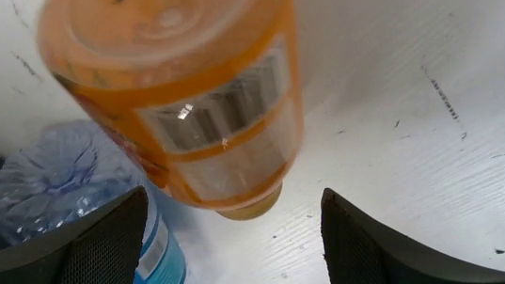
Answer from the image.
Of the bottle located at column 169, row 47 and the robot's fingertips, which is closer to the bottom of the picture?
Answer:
The robot's fingertips are nearer the bottom of the picture than the bottle located at column 169, row 47.
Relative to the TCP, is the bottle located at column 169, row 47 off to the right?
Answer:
no
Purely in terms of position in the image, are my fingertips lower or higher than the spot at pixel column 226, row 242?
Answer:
The fingertips are higher in the image.
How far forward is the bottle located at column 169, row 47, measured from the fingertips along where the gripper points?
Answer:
I'd say 0.2 inches.
